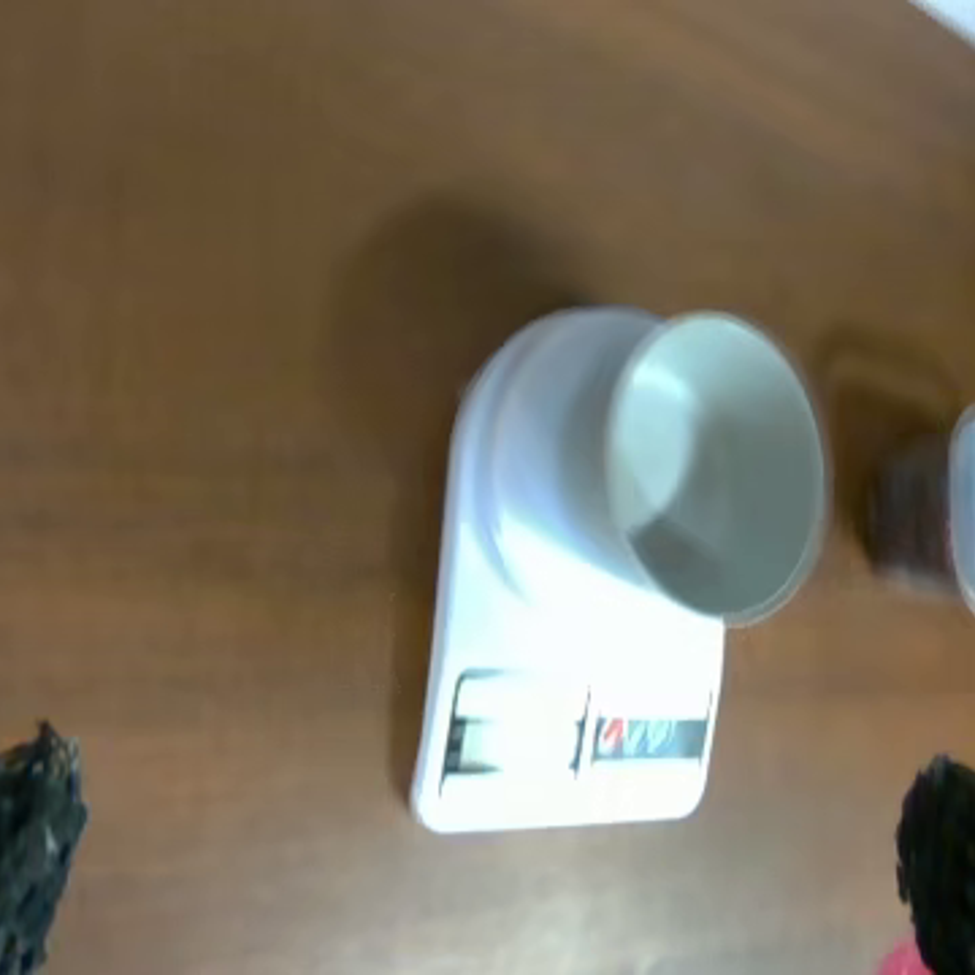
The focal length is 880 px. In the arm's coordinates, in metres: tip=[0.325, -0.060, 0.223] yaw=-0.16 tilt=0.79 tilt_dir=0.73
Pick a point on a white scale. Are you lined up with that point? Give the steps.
White scale: pixel (572, 691)
Going straight down, the gripper lands at: (114, 662)
Gap right in the picture ≈ 0.179 m
Gap up in the picture ≈ -0.016 m
Picture right, in the arm's axes = (cos(yaw), sin(yaw)) = (cos(-0.16), sin(-0.16)) = (0.987, -0.159)
Picture up, in the arm's axes = (-sin(yaw), cos(yaw)) = (0.159, 0.987)
Move = gap right × picture right + gap up × picture up = 0.179 × (0.987, -0.159) + (-0.016) × (0.159, 0.987) = (0.174, -0.044) m
New position = tip + move = (0.325, -0.060) + (0.174, -0.044) = (0.499, -0.104) m
Length of the move = √(0.174² + (-0.044)²) = 0.179 m
Lined up (within 0.02 m)? 0.179 ≥ 0.02, so no
